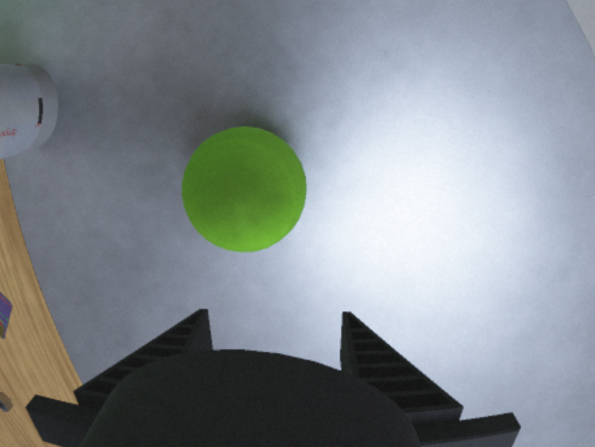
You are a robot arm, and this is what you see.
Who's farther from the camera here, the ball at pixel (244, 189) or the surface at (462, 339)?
the surface at (462, 339)
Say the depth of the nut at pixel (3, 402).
293 millimeters
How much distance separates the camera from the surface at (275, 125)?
191 millimeters
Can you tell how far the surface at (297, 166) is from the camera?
162 millimeters
